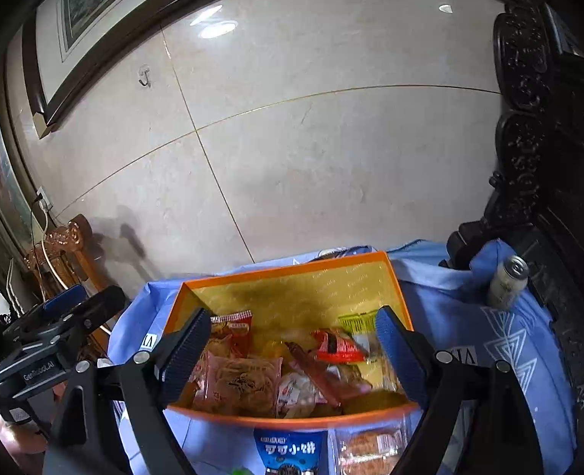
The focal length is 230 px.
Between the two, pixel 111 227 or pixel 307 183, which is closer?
pixel 307 183

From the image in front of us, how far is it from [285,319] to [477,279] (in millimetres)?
352

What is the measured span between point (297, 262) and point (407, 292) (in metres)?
0.211

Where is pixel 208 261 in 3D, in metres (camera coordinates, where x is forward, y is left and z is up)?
(0.508, 0.189, -0.052)

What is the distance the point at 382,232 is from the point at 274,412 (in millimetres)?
348

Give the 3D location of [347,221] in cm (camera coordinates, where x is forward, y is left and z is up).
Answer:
(40.9, -9.8, 2.9)

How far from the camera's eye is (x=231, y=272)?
20.07 inches

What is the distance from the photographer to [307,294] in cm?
38.0

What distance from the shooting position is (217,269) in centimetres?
52.3

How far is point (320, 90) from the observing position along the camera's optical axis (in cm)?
27.9

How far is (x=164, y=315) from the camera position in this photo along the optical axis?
477 millimetres

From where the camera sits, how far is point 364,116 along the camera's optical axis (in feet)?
0.965

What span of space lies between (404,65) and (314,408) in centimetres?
46.7

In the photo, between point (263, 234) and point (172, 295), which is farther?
point (172, 295)

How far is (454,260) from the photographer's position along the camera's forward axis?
332mm

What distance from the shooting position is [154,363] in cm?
6.4

